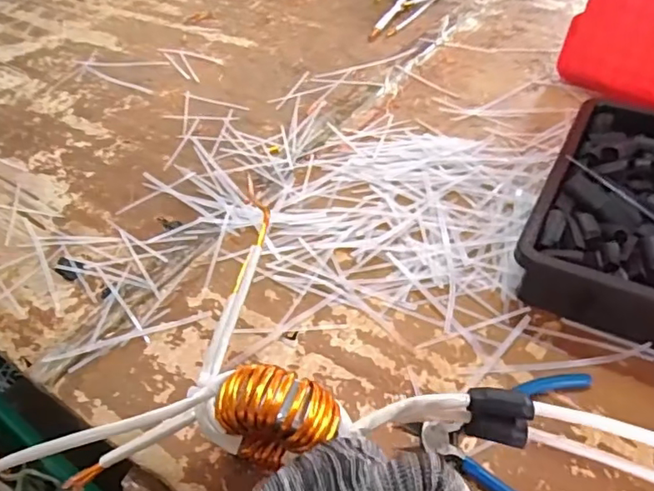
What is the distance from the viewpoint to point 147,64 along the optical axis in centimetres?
76.8

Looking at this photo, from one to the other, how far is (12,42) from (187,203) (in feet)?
1.748

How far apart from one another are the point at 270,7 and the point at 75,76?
33.3 cm

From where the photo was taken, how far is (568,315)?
1.512 feet

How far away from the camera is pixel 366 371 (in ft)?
1.391

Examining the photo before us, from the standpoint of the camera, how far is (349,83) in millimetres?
716

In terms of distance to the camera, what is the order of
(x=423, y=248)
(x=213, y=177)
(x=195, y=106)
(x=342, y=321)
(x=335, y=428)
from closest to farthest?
(x=335, y=428) → (x=342, y=321) → (x=423, y=248) → (x=213, y=177) → (x=195, y=106)

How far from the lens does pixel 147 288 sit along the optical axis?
46.5 centimetres

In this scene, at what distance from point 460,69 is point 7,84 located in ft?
2.022

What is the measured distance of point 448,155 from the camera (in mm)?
609

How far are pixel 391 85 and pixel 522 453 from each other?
481 millimetres

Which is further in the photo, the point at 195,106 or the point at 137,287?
the point at 195,106

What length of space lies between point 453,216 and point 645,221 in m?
0.150

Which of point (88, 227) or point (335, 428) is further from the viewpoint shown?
point (88, 227)

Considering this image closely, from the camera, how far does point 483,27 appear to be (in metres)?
0.821

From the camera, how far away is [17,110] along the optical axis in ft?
2.242

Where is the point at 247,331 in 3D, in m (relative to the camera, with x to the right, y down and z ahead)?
(-0.068, 0.072, 0.445)

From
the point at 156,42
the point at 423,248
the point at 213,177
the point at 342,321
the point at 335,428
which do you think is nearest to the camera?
the point at 335,428

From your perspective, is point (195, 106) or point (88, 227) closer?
point (88, 227)

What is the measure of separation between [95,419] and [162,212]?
229 millimetres

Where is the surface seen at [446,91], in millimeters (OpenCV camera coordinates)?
(142, -186, 706)

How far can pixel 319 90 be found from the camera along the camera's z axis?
0.706 meters

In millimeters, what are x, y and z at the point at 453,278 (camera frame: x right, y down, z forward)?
(105, 29, 479)
